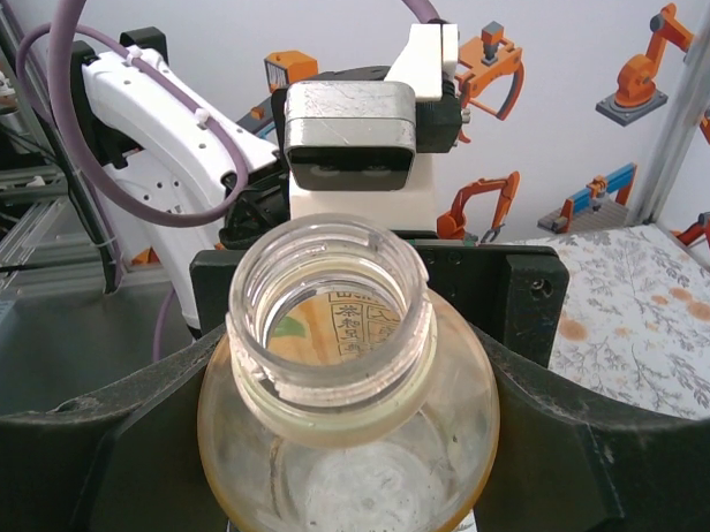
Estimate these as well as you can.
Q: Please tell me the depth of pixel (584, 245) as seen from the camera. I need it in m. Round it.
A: 0.81 m.
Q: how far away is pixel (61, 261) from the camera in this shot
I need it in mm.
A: 879 mm.
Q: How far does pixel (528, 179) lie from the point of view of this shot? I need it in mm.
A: 840 mm.
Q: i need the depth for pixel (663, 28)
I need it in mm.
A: 693 mm.
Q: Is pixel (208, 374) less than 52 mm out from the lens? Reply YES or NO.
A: NO.
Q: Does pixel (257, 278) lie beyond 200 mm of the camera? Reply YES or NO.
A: NO.
